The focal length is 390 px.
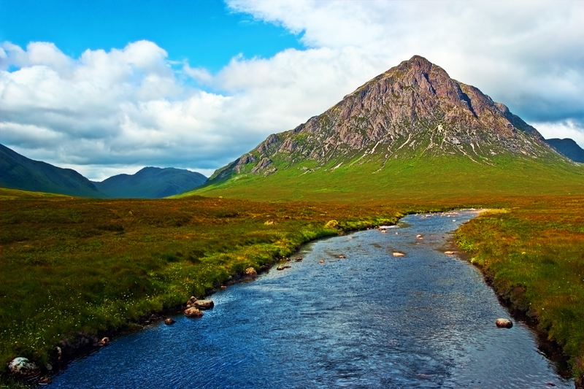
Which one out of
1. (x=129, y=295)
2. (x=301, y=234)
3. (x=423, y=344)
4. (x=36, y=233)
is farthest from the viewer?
(x=301, y=234)

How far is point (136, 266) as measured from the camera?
1453 inches

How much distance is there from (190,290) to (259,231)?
35.7 m

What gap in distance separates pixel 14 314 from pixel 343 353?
19.7 m

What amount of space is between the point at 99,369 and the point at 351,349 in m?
13.8

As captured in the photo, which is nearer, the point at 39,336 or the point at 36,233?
the point at 39,336

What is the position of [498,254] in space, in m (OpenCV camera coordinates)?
(23.39, 6.79, 43.81)

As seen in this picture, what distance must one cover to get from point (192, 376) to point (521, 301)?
24226 millimetres

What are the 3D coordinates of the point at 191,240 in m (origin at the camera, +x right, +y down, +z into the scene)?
(-14.44, 6.62, 55.56)

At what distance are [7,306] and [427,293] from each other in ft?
102

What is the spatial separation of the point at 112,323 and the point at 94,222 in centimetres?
5255

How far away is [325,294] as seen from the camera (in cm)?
3459

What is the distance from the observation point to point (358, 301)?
3186 centimetres

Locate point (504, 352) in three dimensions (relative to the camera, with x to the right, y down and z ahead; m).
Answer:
(11.90, 8.82, 21.61)

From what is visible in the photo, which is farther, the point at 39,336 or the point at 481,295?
the point at 481,295

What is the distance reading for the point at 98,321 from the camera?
25.5 metres

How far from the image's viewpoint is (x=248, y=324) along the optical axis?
27266 mm

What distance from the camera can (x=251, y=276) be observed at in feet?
141

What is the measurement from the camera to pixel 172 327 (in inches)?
1064

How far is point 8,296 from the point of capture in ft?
82.3

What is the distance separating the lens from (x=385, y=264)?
47062 millimetres

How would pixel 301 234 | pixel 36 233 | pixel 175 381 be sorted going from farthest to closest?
pixel 301 234, pixel 36 233, pixel 175 381

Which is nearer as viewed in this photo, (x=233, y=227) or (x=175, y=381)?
(x=175, y=381)
